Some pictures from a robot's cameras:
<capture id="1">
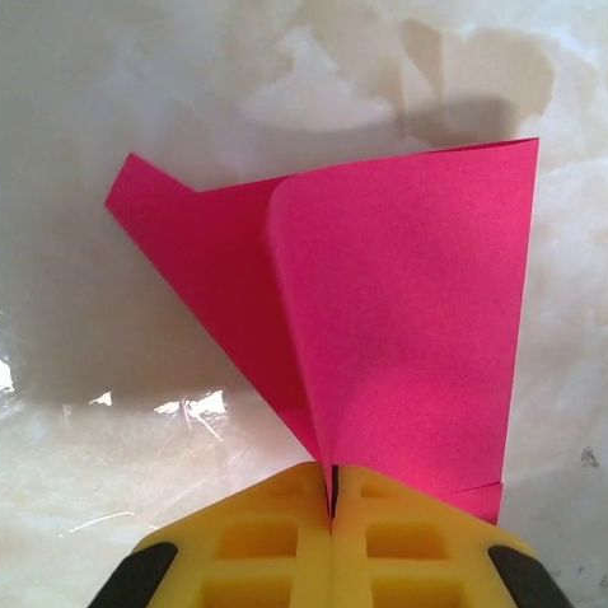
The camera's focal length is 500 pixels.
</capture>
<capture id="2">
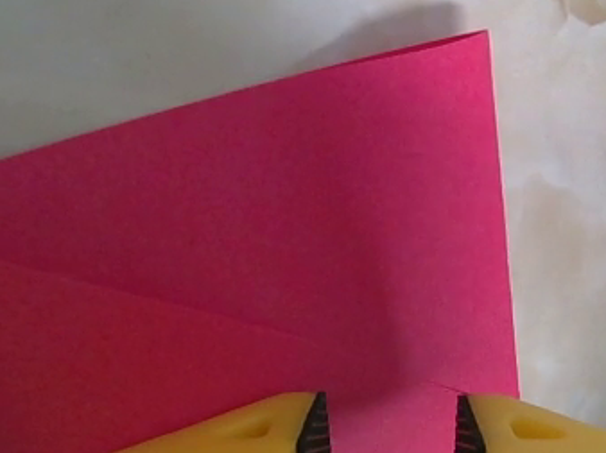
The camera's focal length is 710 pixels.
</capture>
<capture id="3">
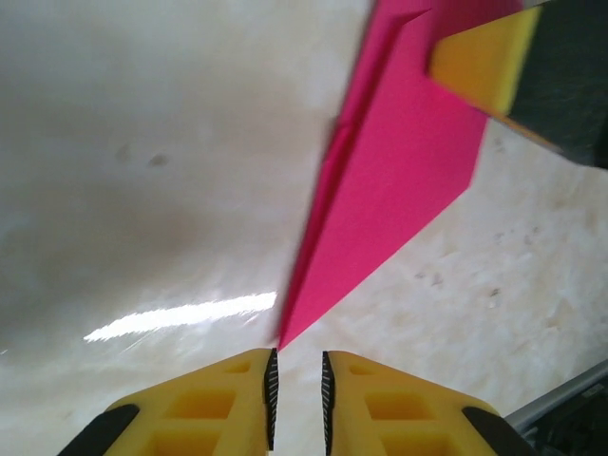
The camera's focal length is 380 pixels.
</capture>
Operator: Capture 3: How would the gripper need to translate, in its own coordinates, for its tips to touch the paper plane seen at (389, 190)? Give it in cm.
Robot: To touch the paper plane seen at (389, 190), the robot must shift its gripper 3.9 cm to the right, 1.6 cm up and 8.6 cm forward.
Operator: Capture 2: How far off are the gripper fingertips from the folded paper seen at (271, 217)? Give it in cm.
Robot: From the end effector fingertips to the folded paper seen at (271, 217) it is 3.3 cm.
